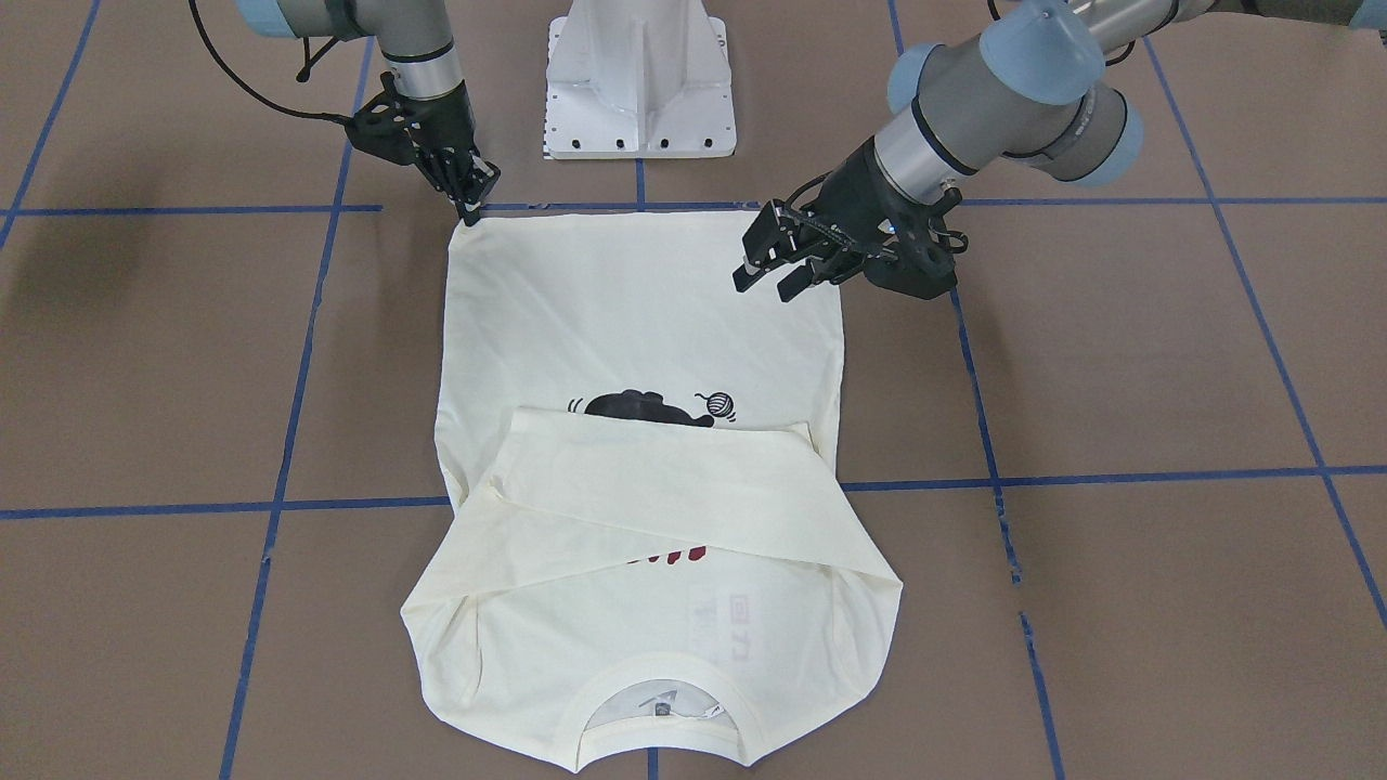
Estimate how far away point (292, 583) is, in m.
0.78
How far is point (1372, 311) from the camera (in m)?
0.98
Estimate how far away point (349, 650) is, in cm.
75.2
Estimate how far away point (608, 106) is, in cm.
104.3
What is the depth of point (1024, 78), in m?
0.50
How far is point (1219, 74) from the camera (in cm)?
115.5
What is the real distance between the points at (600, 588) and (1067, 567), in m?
0.51
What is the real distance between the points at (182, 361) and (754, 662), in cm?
73.9
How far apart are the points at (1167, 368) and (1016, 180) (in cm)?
32.6
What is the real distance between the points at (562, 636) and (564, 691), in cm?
5.3
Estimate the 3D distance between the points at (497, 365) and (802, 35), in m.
0.70
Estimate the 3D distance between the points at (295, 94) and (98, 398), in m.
0.49
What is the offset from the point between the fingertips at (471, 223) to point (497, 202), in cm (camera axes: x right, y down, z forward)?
2.7, -3.4, 2.5
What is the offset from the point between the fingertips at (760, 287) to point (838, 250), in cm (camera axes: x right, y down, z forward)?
6.4, -2.4, -6.4
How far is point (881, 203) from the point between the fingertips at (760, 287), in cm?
16.9
